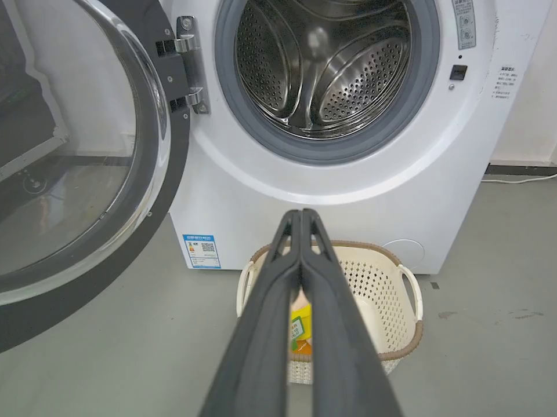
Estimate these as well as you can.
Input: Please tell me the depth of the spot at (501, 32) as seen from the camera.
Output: Around 13.6 in.
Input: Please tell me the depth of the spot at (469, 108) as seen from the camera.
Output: Around 16.5 in.
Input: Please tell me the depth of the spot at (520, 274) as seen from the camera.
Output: Around 26.2 in.
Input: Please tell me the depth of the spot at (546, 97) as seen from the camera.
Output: Around 33.3 in.
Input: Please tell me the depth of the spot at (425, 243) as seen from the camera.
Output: Around 23.3 in.
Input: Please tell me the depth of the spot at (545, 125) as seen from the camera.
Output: Around 35.6 in.
